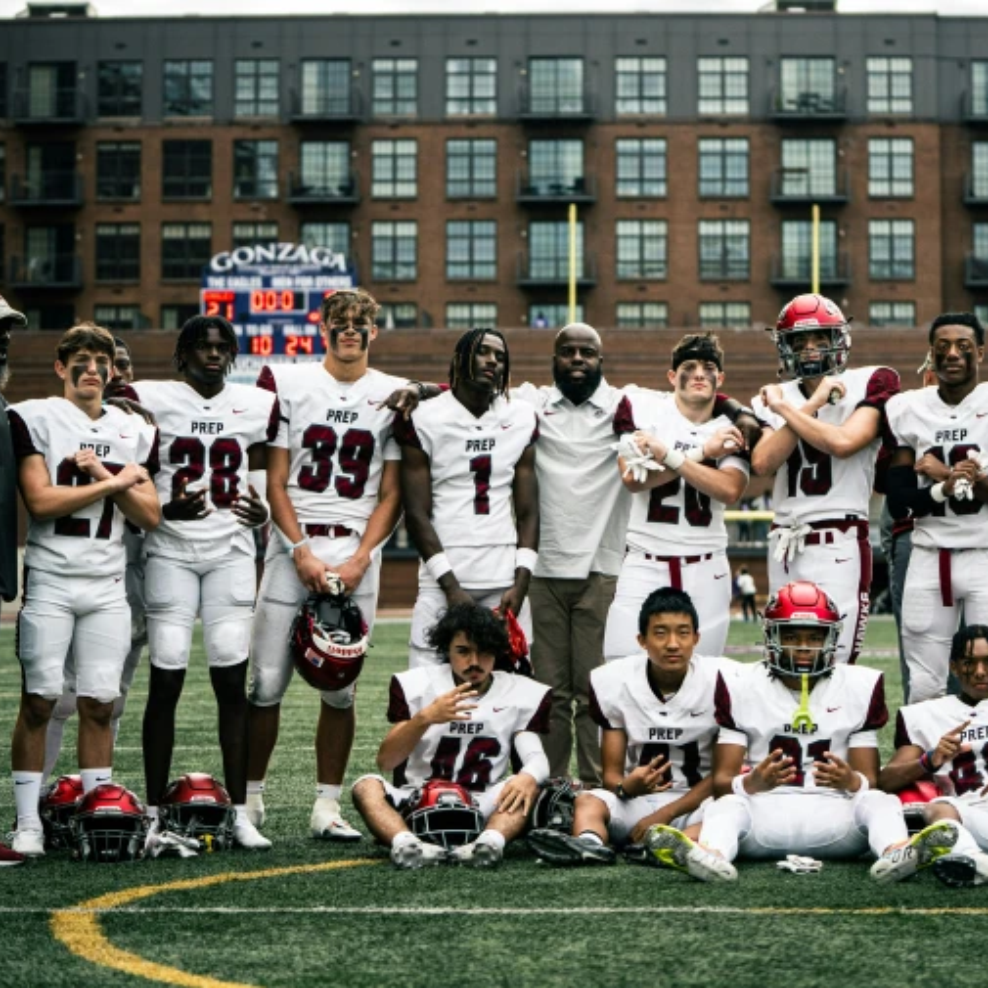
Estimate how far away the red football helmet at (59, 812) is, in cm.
763.3
